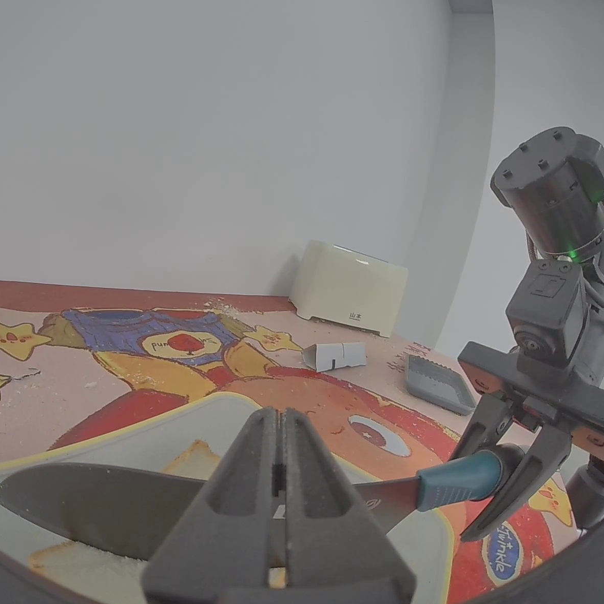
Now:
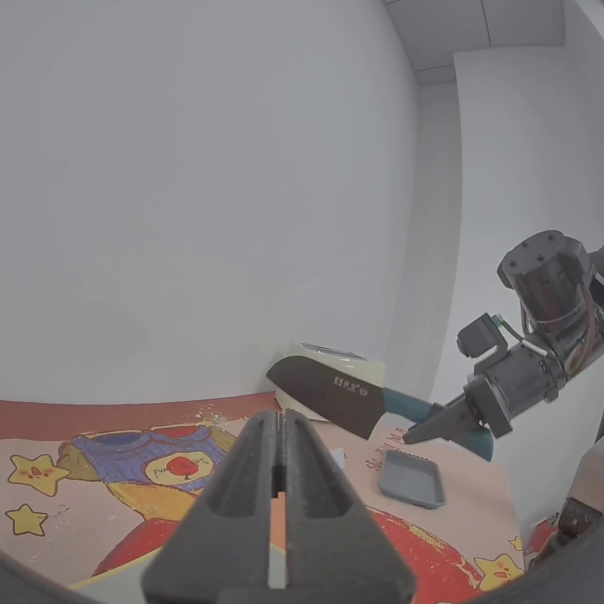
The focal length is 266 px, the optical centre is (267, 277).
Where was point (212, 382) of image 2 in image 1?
[223, 275]
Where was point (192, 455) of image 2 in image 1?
[198, 335]
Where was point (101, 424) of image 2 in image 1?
[98, 301]
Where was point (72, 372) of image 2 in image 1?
[70, 247]
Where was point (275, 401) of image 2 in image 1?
[290, 303]
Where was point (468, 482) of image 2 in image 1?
hidden
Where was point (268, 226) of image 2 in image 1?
[289, 113]
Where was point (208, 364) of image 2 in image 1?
[219, 253]
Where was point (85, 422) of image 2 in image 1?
[80, 299]
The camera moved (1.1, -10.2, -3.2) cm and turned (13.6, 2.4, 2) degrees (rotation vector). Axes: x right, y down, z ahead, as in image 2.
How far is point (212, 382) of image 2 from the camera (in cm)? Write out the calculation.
Match in image 1: (223, 275)
Lens distortion: too large to triangulate
Depth ≈ 53.5 cm
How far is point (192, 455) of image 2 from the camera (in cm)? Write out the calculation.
Match in image 1: (198, 335)
Lens distortion: too large to triangulate
Depth ≈ 31.7 cm
